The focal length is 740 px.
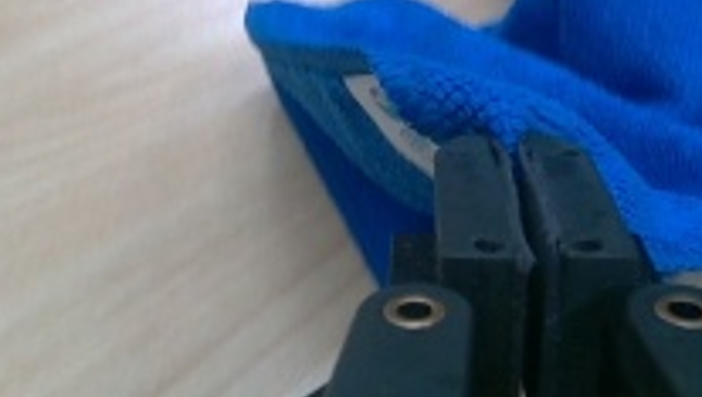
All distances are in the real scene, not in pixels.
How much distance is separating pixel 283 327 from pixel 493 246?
12.1 cm

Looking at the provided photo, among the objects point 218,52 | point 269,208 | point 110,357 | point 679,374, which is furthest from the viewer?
point 218,52

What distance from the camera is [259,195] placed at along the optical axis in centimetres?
21.6

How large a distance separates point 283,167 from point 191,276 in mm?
42

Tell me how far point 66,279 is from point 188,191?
3.9cm

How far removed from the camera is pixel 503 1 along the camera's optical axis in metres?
0.266

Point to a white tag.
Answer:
(381, 106)

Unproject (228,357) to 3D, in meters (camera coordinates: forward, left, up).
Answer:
(0.186, 0.029, -0.038)

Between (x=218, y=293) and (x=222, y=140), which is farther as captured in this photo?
(x=222, y=140)

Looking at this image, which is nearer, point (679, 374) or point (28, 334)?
point (679, 374)

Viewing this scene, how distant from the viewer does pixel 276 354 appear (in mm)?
186

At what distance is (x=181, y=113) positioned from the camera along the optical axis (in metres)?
0.237

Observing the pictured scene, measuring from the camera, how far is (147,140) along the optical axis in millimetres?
230

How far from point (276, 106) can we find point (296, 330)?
78 millimetres

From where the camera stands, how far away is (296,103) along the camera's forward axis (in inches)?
9.01

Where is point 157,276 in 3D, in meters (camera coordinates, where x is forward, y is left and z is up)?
(0.201, 0.050, -0.020)

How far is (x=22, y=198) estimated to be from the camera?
219mm

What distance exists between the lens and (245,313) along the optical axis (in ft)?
0.633
